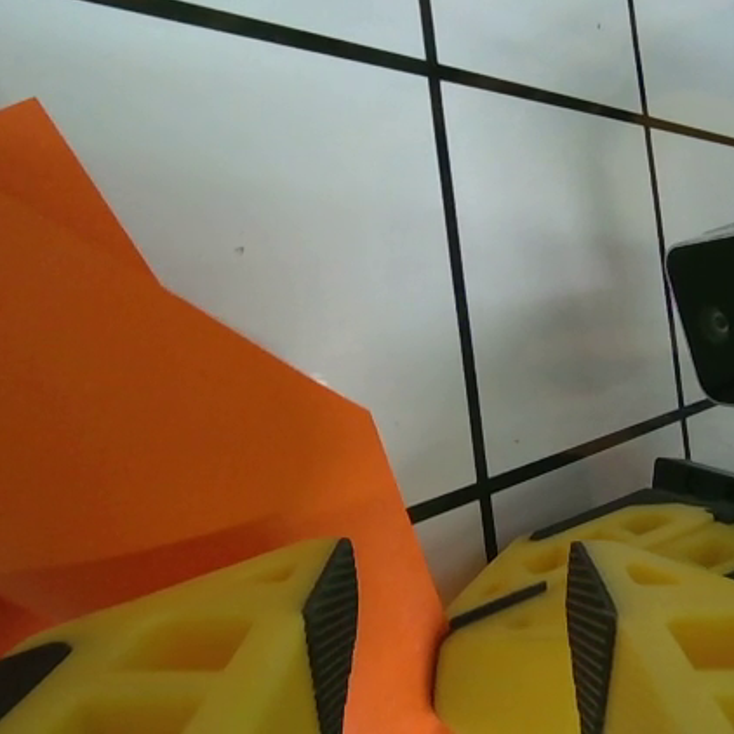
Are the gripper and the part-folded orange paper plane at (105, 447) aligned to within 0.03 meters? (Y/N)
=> N.
